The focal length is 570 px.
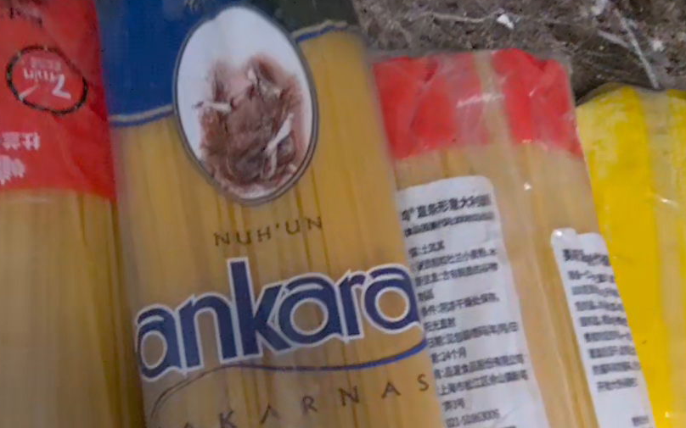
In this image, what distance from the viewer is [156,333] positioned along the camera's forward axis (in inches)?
5.46

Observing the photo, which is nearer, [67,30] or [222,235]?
[222,235]

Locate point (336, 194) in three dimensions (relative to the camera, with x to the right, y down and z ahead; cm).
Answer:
(-0.2, -0.4, 15.6)

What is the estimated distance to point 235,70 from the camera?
0.165 metres

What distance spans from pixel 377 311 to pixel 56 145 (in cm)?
9.8

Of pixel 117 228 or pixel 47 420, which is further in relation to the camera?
pixel 117 228

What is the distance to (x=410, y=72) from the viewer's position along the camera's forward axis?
7.76 inches

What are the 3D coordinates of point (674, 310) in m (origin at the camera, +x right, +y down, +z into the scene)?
(0.127, 0.036, 0.219)

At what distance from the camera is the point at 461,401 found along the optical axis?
0.511ft

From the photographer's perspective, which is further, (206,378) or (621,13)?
(621,13)

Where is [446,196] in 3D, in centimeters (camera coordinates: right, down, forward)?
(3.1, -0.4, 17.9)

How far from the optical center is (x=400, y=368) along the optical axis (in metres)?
0.139

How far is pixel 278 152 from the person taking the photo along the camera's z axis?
15.6 centimetres

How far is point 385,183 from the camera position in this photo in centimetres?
16.4

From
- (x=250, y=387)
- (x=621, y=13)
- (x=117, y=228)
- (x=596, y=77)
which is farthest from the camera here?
(x=621, y=13)

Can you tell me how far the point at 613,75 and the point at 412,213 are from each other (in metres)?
0.191

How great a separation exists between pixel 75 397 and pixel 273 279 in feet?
0.192

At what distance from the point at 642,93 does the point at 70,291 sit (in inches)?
9.65

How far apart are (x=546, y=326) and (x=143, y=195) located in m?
0.117

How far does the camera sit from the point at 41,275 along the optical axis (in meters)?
0.149

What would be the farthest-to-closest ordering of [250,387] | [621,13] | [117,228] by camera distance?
[621,13]
[117,228]
[250,387]

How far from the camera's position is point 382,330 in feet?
0.465
